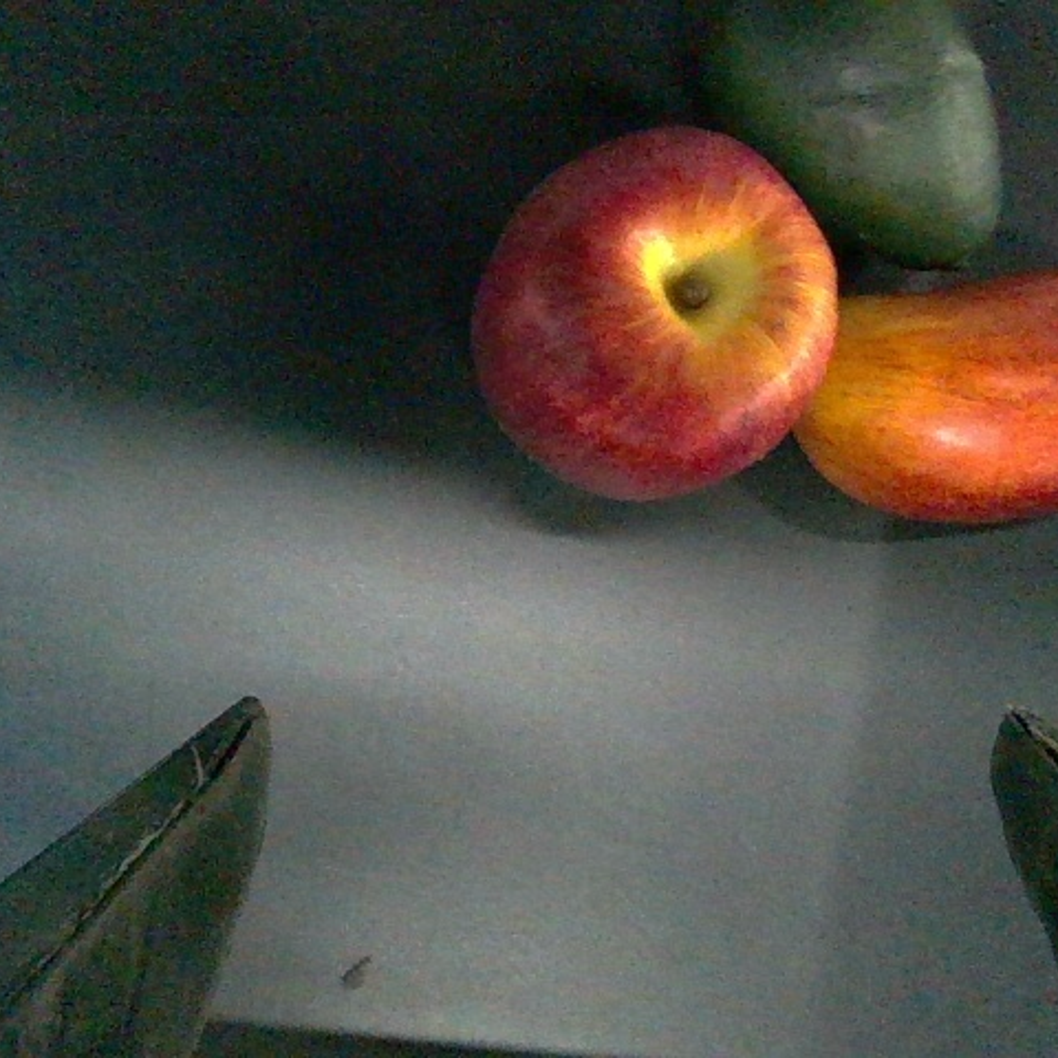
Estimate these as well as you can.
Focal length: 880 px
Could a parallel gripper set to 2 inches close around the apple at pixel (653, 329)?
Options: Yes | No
No
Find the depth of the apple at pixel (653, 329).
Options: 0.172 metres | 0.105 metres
0.172 metres
